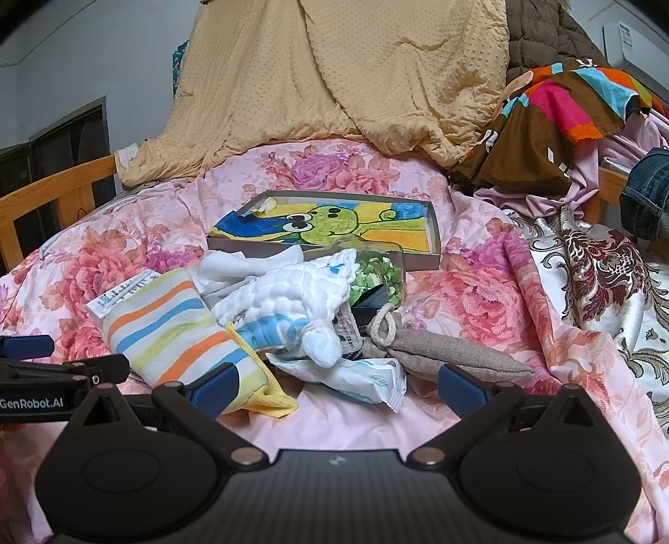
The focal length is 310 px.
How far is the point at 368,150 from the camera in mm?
704

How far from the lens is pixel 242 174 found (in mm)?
685

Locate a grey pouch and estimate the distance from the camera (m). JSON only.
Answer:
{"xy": [455, 349], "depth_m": 0.209}

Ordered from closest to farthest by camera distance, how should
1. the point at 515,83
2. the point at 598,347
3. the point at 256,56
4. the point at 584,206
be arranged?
1. the point at 598,347
2. the point at 584,206
3. the point at 515,83
4. the point at 256,56

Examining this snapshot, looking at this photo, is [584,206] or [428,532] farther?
[584,206]

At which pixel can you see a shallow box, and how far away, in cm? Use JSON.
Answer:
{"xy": [335, 228], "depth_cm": 54.1}

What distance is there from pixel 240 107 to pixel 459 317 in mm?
841

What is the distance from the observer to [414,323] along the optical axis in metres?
0.30

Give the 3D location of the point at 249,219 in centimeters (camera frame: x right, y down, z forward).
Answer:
(-16.7, -13.4, 55.7)

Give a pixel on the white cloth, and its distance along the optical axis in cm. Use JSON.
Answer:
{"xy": [288, 297], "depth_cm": 21.7}

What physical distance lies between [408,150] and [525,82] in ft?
1.14

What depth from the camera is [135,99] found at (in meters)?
1.04

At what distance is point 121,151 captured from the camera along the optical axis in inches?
25.10

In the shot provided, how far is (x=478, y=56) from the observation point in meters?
0.55

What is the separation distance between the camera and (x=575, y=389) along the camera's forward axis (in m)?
0.07

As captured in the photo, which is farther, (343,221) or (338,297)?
(343,221)

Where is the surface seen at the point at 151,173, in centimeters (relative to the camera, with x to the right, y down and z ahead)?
(-48.8, -30.6, 66.2)

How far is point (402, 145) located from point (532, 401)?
2.267 ft

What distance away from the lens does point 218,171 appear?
70.1 cm

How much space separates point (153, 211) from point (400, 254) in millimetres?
465
